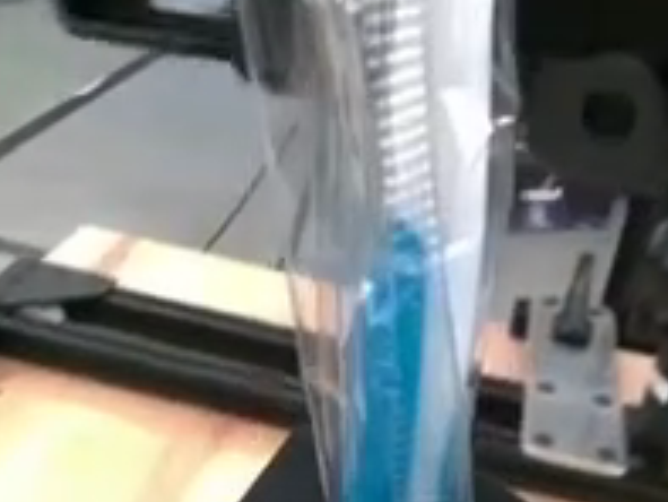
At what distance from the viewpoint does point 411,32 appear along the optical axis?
0.250ft

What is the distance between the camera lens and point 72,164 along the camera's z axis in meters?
3.021

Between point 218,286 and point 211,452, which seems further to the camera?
point 218,286

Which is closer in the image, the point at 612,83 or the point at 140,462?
the point at 612,83

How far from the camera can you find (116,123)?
3.392m

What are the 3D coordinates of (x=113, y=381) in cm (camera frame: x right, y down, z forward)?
(-11.4, 6.7, 55.8)

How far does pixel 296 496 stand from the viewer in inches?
3.49

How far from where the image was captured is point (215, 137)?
340.4 cm

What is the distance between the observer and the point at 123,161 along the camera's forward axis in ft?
10.194

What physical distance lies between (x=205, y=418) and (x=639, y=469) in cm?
21.2

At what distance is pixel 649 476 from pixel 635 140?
1.350ft

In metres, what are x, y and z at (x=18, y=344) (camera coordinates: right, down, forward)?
(-0.165, 0.049, 0.563)

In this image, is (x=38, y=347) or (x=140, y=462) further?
(x=38, y=347)

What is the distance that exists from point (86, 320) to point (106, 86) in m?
3.215

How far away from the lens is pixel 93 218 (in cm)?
273.8

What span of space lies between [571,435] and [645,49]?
421 mm

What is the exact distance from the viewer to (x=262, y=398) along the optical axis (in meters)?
0.547
